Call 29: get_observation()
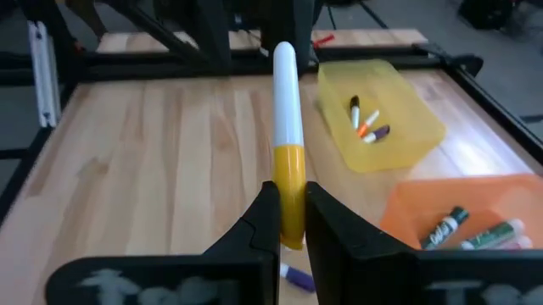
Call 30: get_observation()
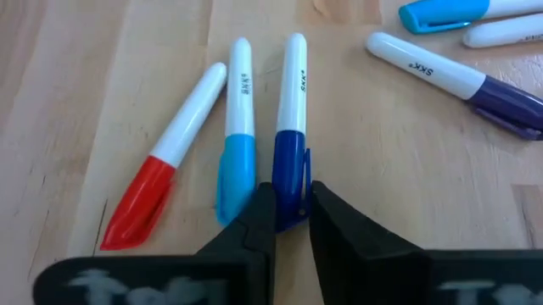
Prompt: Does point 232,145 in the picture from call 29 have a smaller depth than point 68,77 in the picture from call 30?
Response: No.

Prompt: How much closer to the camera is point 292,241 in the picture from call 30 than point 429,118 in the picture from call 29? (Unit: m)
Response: 0.28 m.

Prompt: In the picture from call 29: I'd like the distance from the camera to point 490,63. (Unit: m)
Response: 2.42 m.

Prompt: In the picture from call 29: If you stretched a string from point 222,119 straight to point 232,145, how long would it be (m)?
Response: 0.06 m.

